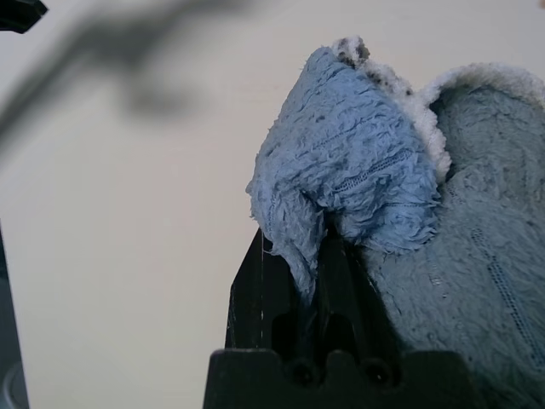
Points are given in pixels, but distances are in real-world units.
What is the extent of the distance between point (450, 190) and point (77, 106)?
253 millimetres

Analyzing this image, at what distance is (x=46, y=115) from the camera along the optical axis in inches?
10.31

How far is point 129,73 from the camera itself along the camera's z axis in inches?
9.07

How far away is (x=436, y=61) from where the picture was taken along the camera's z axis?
130mm

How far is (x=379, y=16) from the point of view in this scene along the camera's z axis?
152mm

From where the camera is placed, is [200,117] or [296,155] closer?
[296,155]

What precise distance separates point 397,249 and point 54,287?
0.176m

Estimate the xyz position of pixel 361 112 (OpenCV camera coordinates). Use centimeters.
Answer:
(2.5, -2.5, 9.0)

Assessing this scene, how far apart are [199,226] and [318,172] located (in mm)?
76

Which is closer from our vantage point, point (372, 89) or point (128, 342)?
point (372, 89)

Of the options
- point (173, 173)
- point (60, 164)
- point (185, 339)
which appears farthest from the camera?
point (60, 164)

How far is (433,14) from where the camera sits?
14.0 centimetres

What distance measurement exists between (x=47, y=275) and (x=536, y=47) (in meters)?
0.246

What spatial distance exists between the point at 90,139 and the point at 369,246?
19.7cm

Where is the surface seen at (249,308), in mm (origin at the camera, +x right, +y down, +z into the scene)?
(-4, 25, 81)

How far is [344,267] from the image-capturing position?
3.58 inches

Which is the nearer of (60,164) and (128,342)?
(128,342)

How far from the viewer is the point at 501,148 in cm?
9.8

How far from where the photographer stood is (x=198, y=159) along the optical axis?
0.550 ft

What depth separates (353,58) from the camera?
0.096 m

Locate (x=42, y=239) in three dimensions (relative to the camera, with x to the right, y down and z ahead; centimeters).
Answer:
(-13.6, 2.2, 20.0)

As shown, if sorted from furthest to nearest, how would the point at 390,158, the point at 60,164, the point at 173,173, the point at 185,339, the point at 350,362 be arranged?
1. the point at 60,164
2. the point at 173,173
3. the point at 185,339
4. the point at 390,158
5. the point at 350,362

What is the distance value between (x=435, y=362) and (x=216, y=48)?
0.194 meters
